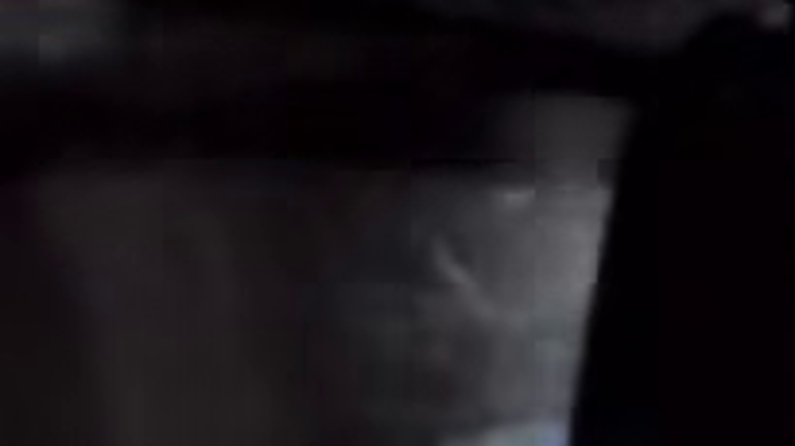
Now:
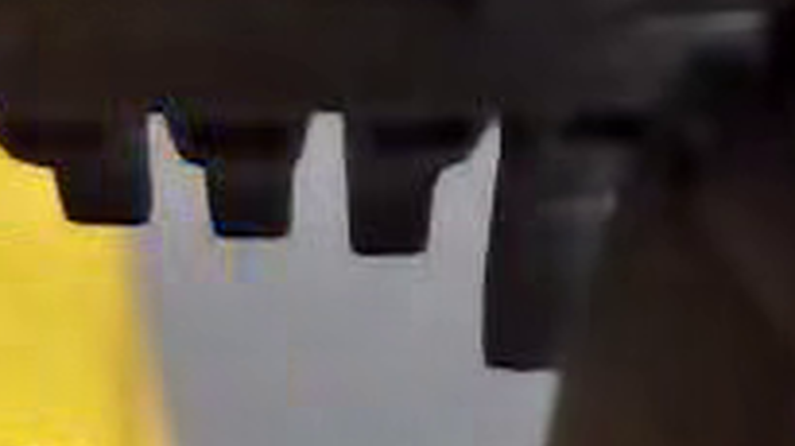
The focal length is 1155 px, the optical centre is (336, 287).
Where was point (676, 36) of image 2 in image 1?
on the gripper
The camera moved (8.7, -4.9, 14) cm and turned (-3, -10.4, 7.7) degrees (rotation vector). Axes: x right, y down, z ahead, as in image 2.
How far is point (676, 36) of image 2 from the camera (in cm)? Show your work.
In image 1: it moves with the camera, so can't triangulate
Depth ≈ 6.2 cm
